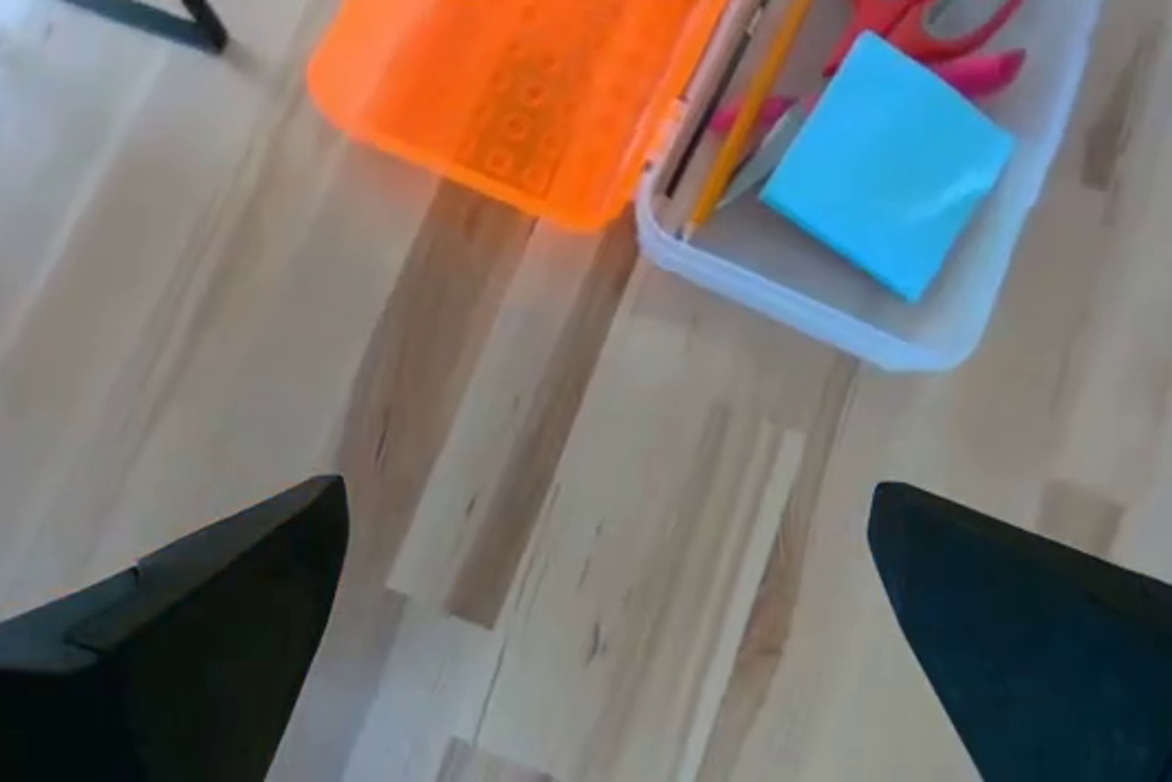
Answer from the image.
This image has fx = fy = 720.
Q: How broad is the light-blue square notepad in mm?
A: 76 mm.
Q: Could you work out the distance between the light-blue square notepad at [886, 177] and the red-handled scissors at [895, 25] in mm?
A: 69 mm.
